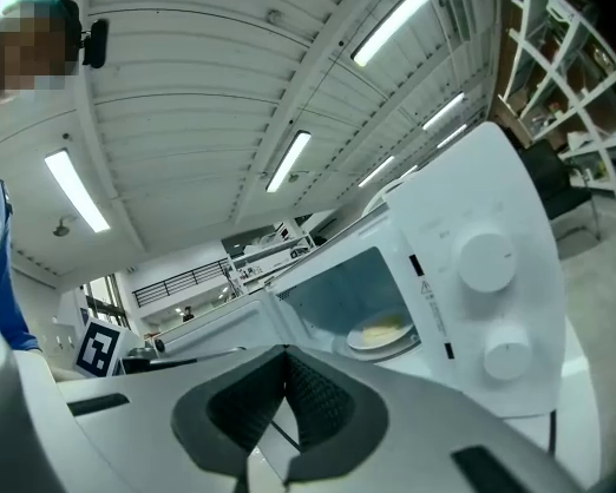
[INFO] pixel 237,346 depth (from camera): 0.3 m
[INFO] closer to camera (pixel 202,350 vs pixel 312,244): Pixel 202,350
[INFO] 3D distance between pixel 312,244 and pixel 237,346: 3.7 m
[INFO] pixel 340,329 depth value: 0.4 m
